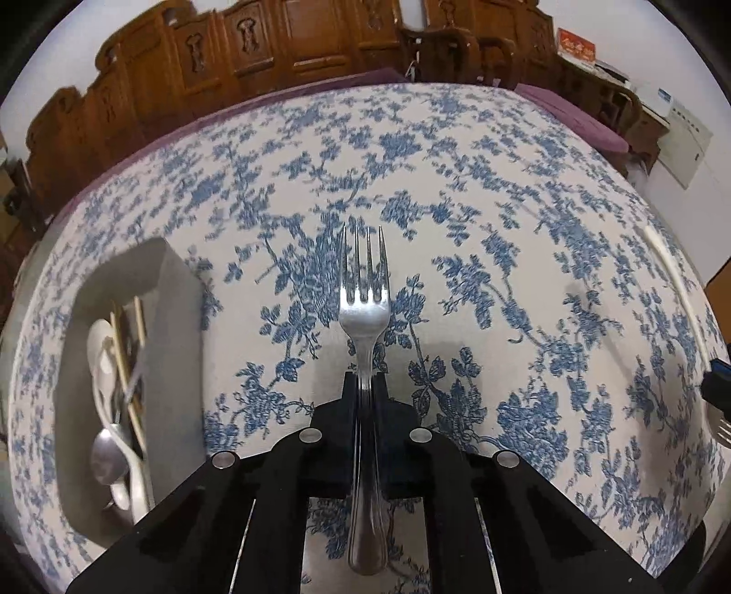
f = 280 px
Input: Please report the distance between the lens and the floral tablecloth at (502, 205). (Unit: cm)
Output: The estimated depth of the floral tablecloth at (502, 205) from the camera is 22.0 cm.
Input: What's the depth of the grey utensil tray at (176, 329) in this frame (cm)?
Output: The camera is separated from the grey utensil tray at (176, 329) by 14.5 cm.
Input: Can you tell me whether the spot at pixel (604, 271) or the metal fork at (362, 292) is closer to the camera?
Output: Of the spot at pixel (604, 271) and the metal fork at (362, 292), the lower depth value goes to the metal fork at (362, 292).
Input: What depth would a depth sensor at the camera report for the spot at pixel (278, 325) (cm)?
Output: The spot at pixel (278, 325) is at a depth of 17.7 cm.
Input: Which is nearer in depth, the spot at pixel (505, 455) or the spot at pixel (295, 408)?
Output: For the spot at pixel (505, 455) versus the spot at pixel (295, 408), closer to the camera is the spot at pixel (505, 455).
